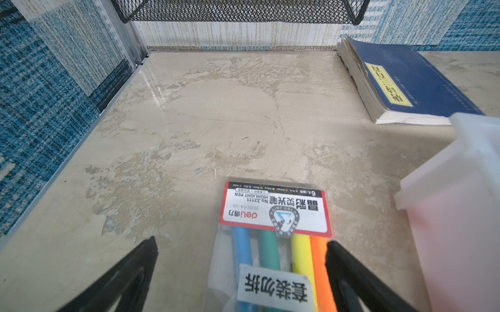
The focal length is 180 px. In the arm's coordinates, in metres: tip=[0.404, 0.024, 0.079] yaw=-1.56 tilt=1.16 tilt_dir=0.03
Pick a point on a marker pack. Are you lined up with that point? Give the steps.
Marker pack: at (276, 210)
Going straight down, the gripper lands at: (241, 266)
Gap right in the image ~ 0.030 m
Gap up in the image ~ 0.039 m
Image right, in the arm's axes = (cos(yaw), sin(yaw)) = (cos(-1.56), sin(-1.56)) = (0.011, -1.000)
Image up, in the arm's axes = (-sin(yaw), cos(yaw)) = (1.000, 0.011)
Move = gap right * image right + gap up * image up = 0.030 * (0.011, -1.000) + 0.039 * (1.000, 0.011) = (0.039, -0.030) m
New position = tip + move = (0.404, 0.024) + (0.039, -0.030) = (0.443, -0.006) m
Length of the move = sqrt(0.039**2 + (-0.030)**2) = 0.049 m
Lined up (within 0.02 m)? 0.049 >= 0.02, so no
